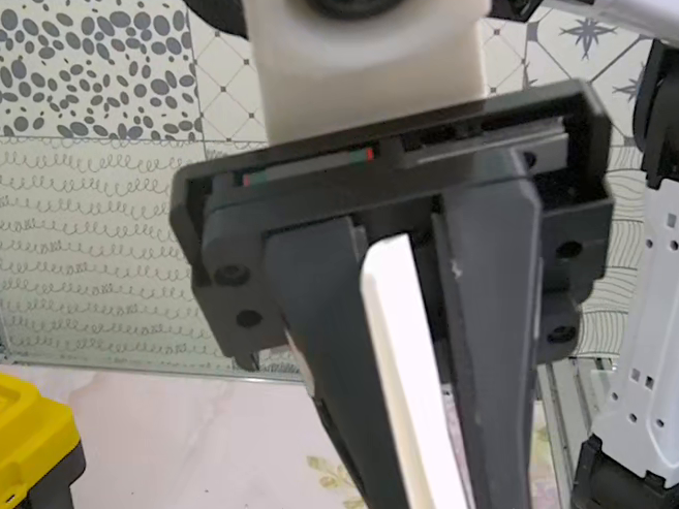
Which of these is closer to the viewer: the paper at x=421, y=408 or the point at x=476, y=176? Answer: The paper at x=421, y=408, by the look of it.
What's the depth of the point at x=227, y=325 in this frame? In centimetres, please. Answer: It's roughly 17.3 centimetres from the lens.
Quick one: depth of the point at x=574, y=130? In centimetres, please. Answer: The depth is 15.8 centimetres.
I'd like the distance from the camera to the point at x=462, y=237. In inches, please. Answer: Close to 5.4 inches.
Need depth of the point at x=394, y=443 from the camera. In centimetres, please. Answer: Somewhere near 12.5 centimetres.
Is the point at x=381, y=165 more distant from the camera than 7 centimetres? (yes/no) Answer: yes
